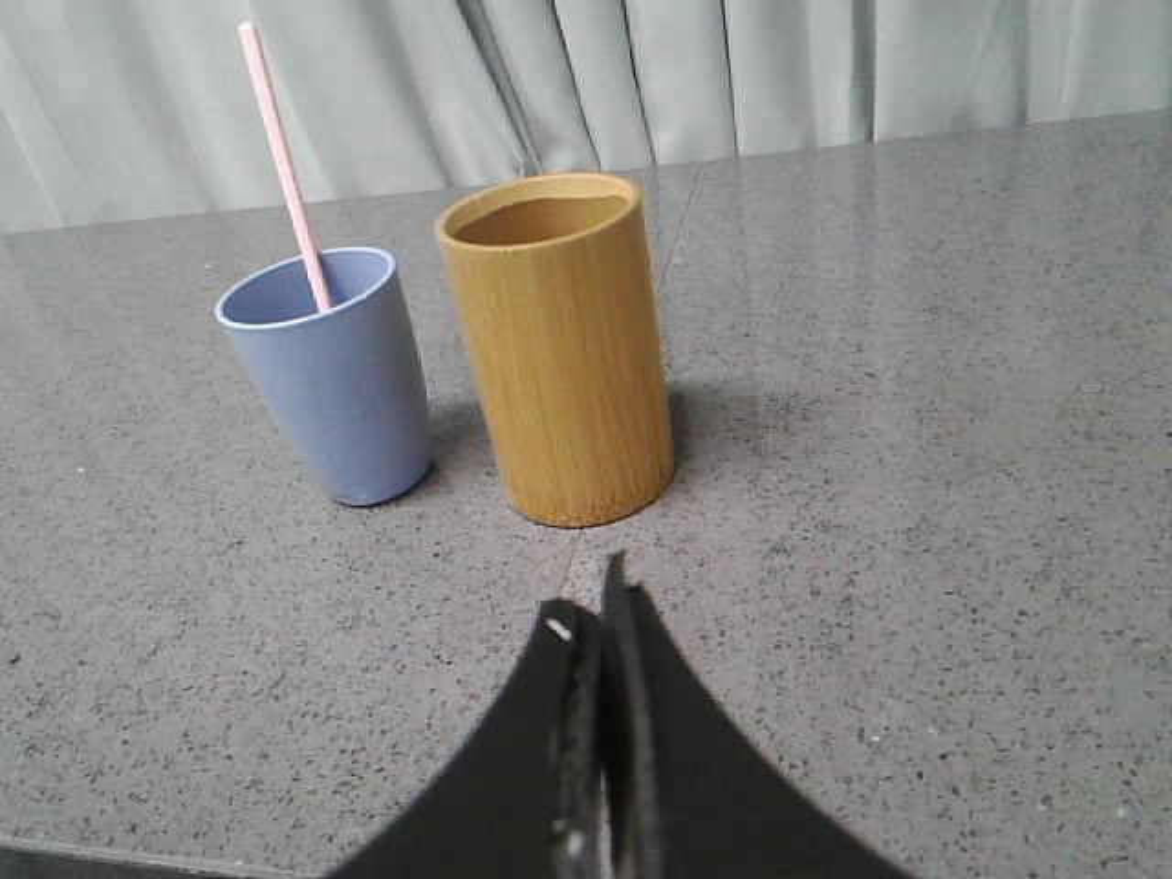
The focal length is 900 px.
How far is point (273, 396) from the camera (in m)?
0.39
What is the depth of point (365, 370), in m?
0.38
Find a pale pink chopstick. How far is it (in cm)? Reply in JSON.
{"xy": [249, 37], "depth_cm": 36.1}
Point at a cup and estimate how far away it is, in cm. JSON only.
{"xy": [336, 374], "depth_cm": 37.9}
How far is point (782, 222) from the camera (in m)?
0.63
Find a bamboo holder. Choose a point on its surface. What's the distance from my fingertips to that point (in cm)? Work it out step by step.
Where the fingertips would meet: at (603, 665), depth ~ 11.7 cm
Bamboo holder: at (542, 251), depth ~ 31.9 cm
Forward = object depth - fingertip depth = 31.9 - 11.7 = 20.2 cm
Right of the fingertips ~ -1.6 cm
Down from the fingertips ~ -9.1 cm
Total distance = sqrt(forward**2 + right**2 + down**2) = sqrt(20.2**2 + (-1.6)**2 + (-9.1)**2) = 22.2 cm
